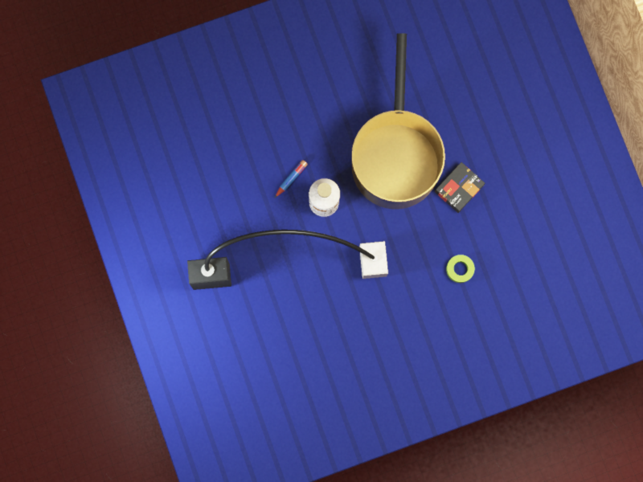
depth of point <379, 179> (feet): 10
range to the pot near <397, 150> (feet): 11
estimated depth of the box near <460, 187> (feet): 10
point <378, 115> z-depth (feet): 10
distance from camera to point <571, 201> (feet): 10
